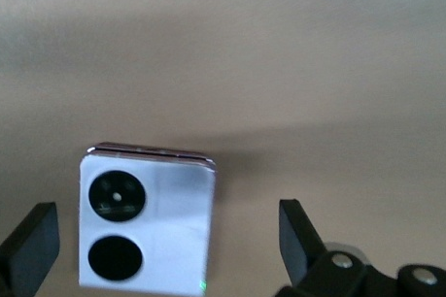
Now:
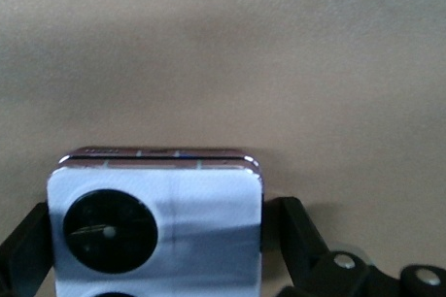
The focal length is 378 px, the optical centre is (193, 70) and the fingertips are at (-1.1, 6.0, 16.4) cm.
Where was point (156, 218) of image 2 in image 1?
[146, 191]
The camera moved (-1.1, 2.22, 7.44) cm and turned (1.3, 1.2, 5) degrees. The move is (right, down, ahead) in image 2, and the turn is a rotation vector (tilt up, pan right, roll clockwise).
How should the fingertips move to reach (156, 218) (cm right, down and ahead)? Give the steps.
Match in image 1: (146, 191)
Lens distortion: small
Corrected for the turn = (146, 191) rotated by (-1.3, -1.2, -5) degrees = (149, 205)
Parallax in y = 205 - 218 = -13 px
Pixels from centre = 205 - 70 = 135 px
Depth = (focal length × move down - pixels from centre × move ahead) / parallax = (378 × 2.22 - 135 × 7.44) / (-13) = (839.16 - 1004.4) / (-13) = -165.24 / (-13) = 12.7 cm
Right of the camera = (x - centre x) × depth / focal length = (156 - 193) × 12.7 / 378 = -1.2 cm
Down from the camera = (y - centre y) × depth / focal length = (218 - 70) × 12.7 / 378 = 5.0 cm
From the fingertips = (right, down, depth) - fingertips = (-1.2, 5.0, 12.7) - (-1.1, 6.0, 16.4) = (-0.1, -1.0, -3.7) cm
Between the fingers? maybe
